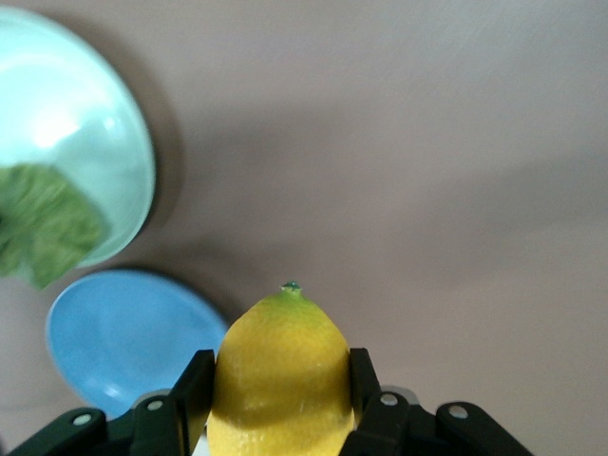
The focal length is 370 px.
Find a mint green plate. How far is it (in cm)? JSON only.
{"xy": [70, 116], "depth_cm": 28.4}
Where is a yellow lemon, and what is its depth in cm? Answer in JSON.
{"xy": [281, 389], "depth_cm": 12.7}
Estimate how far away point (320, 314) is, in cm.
15.3
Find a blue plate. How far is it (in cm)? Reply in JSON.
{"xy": [125, 328], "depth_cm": 36.5}
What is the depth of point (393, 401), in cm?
11.2
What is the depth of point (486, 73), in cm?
24.7
